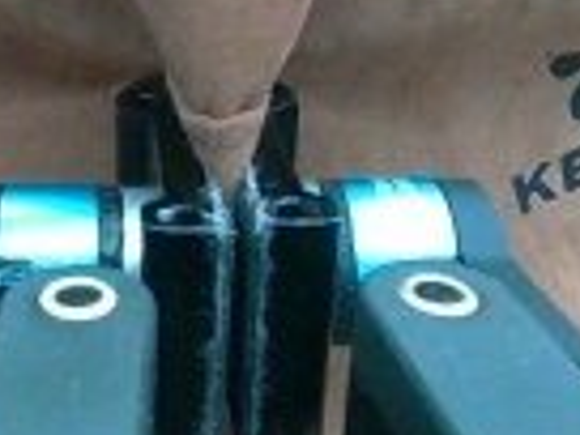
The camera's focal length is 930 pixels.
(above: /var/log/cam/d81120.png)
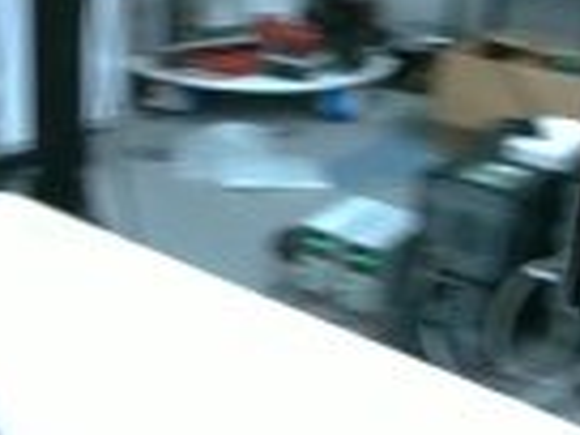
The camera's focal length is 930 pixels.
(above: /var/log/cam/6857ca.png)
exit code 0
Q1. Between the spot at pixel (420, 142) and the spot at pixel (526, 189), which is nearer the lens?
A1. spot at pixel (526, 189)

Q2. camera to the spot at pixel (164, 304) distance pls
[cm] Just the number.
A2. 64.1

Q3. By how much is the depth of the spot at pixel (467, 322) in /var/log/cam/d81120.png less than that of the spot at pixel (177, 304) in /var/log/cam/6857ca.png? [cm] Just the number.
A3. 56.6

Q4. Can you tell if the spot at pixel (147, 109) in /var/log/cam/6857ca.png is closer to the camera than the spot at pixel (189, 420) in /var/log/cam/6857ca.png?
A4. no

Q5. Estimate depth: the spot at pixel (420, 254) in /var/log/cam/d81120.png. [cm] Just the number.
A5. 9.2

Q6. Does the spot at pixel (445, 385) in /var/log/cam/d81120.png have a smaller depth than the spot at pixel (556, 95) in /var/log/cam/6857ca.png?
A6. yes

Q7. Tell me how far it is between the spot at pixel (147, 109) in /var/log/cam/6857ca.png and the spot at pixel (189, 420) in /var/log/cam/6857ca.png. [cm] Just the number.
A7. 274.1

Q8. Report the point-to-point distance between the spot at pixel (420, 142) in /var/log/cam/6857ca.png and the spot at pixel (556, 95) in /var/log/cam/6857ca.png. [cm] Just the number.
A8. 50.5

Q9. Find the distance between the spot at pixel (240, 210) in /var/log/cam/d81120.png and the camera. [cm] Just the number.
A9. 9.7

